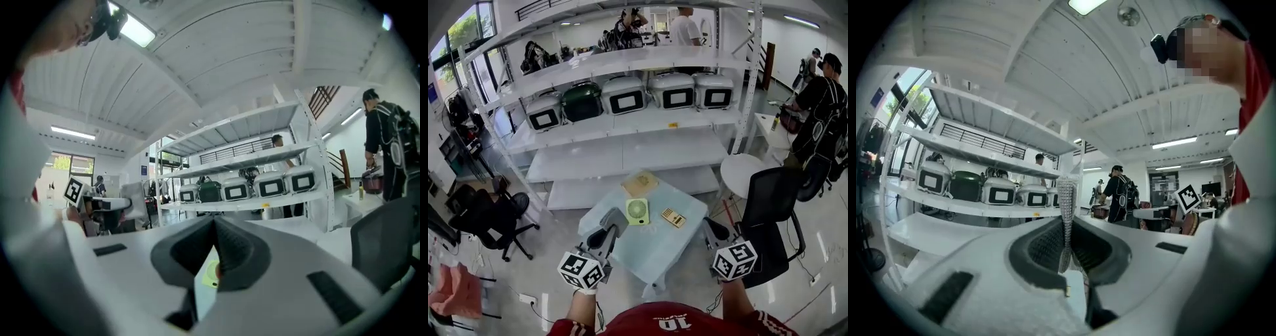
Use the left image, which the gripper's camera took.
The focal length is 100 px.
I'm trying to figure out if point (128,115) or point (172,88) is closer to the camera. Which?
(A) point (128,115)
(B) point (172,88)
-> (B) point (172,88)
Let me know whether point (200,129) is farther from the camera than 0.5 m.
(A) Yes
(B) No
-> (A) Yes
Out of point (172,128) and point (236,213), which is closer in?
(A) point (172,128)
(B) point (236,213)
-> (A) point (172,128)
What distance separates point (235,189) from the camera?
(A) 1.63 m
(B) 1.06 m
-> (B) 1.06 m
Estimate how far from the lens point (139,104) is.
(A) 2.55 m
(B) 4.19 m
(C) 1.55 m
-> (C) 1.55 m
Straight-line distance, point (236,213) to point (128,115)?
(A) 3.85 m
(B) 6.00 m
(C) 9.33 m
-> (A) 3.85 m
